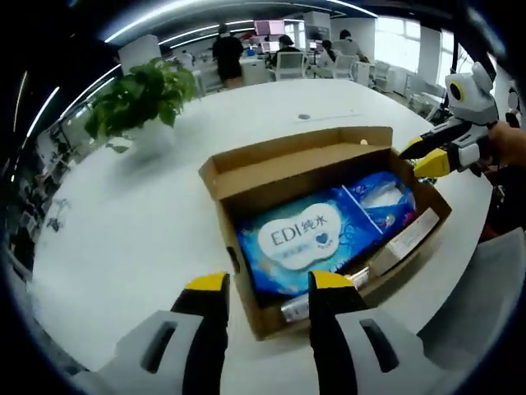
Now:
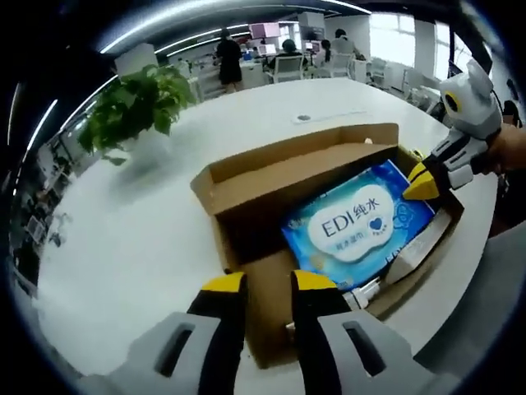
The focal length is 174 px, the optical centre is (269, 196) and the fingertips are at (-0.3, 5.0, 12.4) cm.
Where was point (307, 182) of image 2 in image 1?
[308, 175]
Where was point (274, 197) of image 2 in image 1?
[277, 187]
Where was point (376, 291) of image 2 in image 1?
[364, 281]
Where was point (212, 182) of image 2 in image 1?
[216, 171]
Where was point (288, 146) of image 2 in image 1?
[288, 143]
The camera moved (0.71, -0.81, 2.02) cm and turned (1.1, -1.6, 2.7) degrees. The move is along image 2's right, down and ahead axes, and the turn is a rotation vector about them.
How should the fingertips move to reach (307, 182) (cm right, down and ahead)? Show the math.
Same point in image 1: (308, 175)
Lens distortion: small
Corrected for the turn = (308, 175) rotated by (-1.1, 1.6, -2.7) degrees = (312, 176)
Parallax in y = 176 - 182 = -6 px, too small to triangulate
Depth by eye ~ 19.5 cm
Right of the camera = (x - centre x) * depth / focal length = (307 - 269) * 19.5 / 174 = 4.3 cm
Down from the camera = (y - centre y) * depth / focal length = (182 - 196) * 19.5 / 174 = -1.6 cm
From the fingertips = (right, down, depth) - fingertips = (4.3, -1.6, 19.5) - (-0.3, 5.0, 12.4) = (4.6, -6.6, 7.1) cm
Between the fingers? no
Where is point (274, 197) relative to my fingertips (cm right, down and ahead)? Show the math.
Same point in image 1: (277, 187)
Lens distortion: small
Corrected for the turn = (277, 187) rotated by (-1.1, 1.6, -2.7) degrees = (282, 190)
Parallax in x = 282 - 274 = 8 px, too small to triangulate
Depth by eye ~ 19.1 cm
Right of the camera = (x - centre x) * depth / focal length = (274 - 269) * 19.1 / 174 = 0.5 cm
Down from the camera = (y - centre y) * depth / focal length = (197 - 196) * 19.1 / 174 = 0.1 cm
From the fingertips = (right, down, depth) - fingertips = (0.5, 0.1, 19.1) - (-0.3, 5.0, 12.4) = (0.8, -4.9, 6.7) cm
Between the fingers? no
